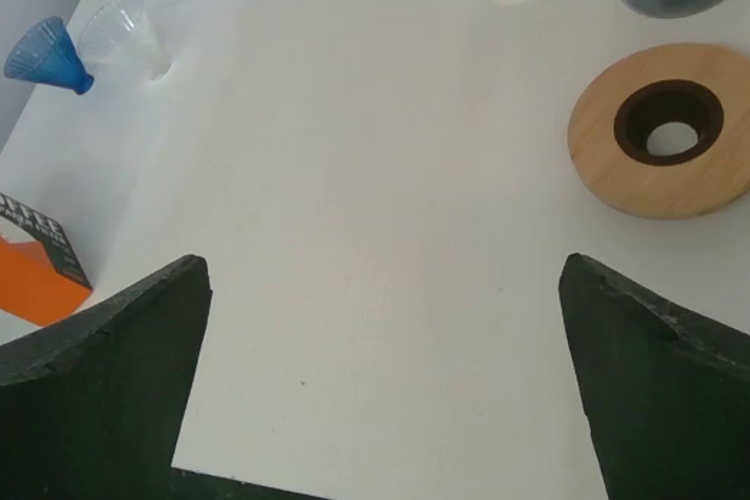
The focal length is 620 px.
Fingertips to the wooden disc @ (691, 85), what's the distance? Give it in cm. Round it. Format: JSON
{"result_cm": 30}
